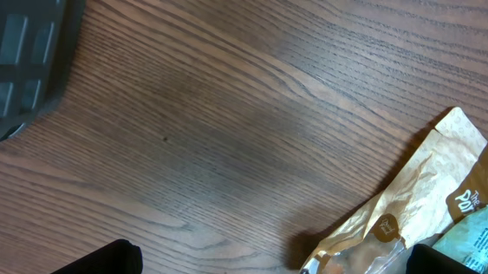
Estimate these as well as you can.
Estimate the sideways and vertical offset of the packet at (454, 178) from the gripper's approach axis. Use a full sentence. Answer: To line the gripper up with the packet at (454, 178) in its own frame, it should move 0.146 meters right and 0.040 meters down.
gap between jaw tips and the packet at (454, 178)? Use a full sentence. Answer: From the end effector fingertips to the packet at (454, 178) it is 0.193 meters.
